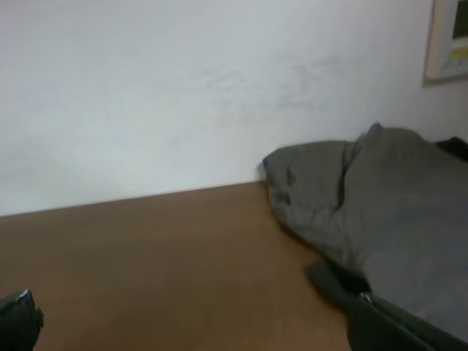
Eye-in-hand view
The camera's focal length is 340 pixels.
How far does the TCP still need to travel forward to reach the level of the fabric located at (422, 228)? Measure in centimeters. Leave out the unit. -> 23.3
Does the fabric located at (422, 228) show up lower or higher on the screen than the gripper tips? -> higher
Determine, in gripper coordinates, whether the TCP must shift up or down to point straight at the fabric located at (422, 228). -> down
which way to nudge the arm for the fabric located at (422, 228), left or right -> right
